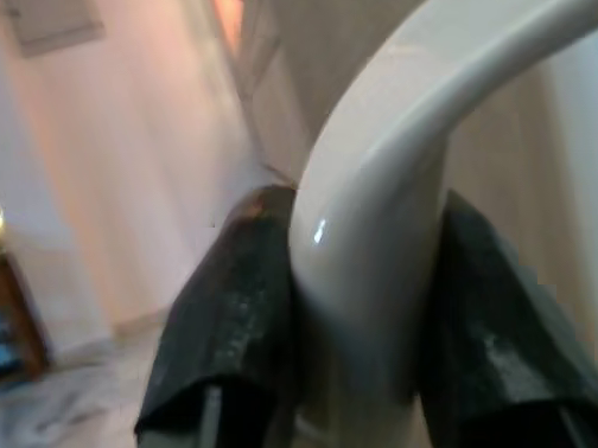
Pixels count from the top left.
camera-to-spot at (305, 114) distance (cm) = 82.6
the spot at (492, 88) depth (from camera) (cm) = 7.7
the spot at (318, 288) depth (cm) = 6.4
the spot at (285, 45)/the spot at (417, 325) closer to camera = spot at (417, 325)
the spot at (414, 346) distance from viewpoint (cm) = 6.9
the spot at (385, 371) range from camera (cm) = 6.9
